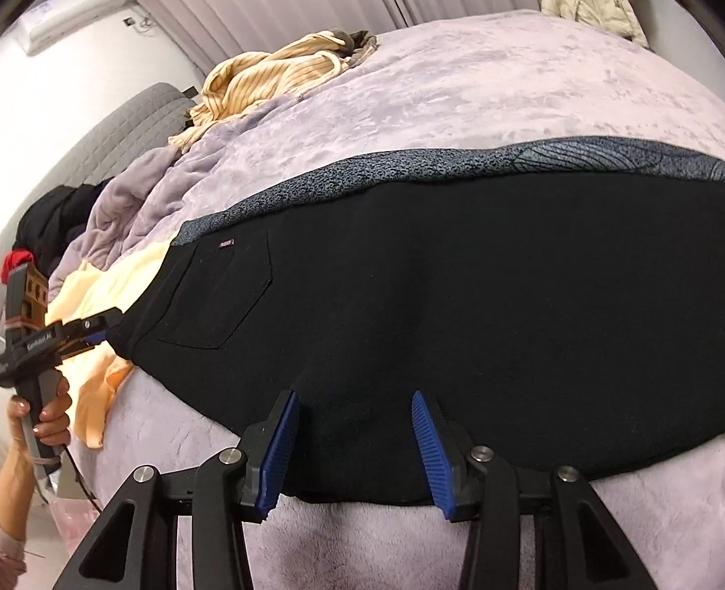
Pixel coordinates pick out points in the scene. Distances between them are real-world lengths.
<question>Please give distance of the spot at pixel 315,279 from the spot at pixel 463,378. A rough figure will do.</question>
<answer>10 centimetres</answer>
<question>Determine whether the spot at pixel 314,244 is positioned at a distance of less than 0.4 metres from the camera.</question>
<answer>yes</answer>
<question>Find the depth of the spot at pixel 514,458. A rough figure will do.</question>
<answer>8 centimetres</answer>
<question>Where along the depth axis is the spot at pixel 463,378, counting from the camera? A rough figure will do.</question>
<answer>11 centimetres</answer>
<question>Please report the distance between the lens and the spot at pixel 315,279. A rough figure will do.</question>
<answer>17 centimetres</answer>
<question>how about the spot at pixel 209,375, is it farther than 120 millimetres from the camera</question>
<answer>yes</answer>
